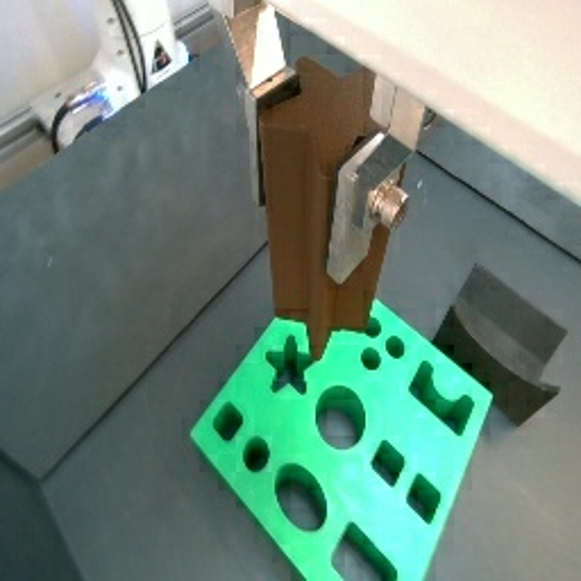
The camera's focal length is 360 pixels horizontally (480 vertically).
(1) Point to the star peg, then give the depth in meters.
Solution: x=307, y=194, 0.14 m
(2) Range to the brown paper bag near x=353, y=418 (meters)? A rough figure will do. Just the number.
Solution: brown paper bag not visible
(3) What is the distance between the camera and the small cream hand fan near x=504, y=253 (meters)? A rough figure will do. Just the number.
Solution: small cream hand fan not found
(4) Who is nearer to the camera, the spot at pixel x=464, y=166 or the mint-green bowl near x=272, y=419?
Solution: no mint-green bowl in this image
